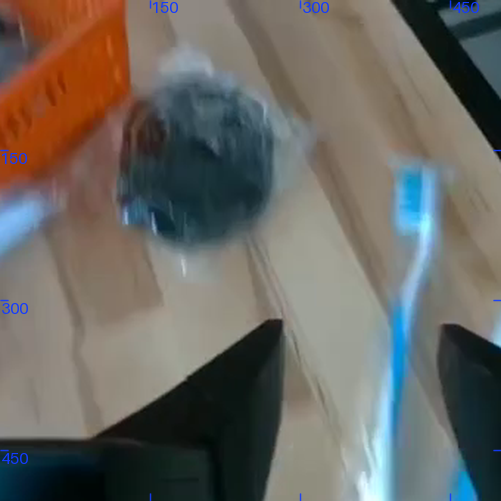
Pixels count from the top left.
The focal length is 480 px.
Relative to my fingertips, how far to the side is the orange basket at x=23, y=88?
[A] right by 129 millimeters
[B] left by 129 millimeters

B

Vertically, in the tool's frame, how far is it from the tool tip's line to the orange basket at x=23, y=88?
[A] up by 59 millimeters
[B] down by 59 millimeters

A

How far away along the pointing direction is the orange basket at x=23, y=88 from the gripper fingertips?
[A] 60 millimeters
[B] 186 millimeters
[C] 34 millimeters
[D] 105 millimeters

D

